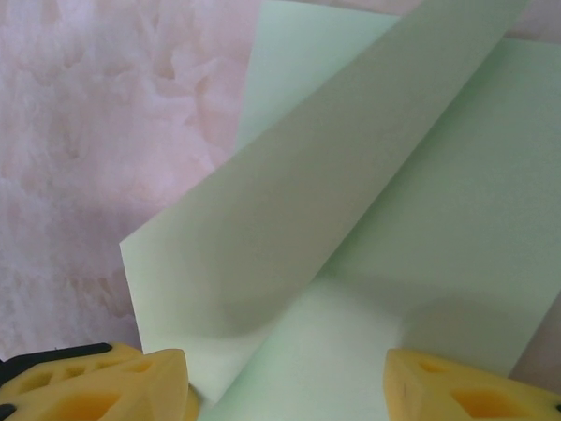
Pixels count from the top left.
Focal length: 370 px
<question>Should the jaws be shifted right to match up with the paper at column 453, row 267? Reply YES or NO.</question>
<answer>YES</answer>
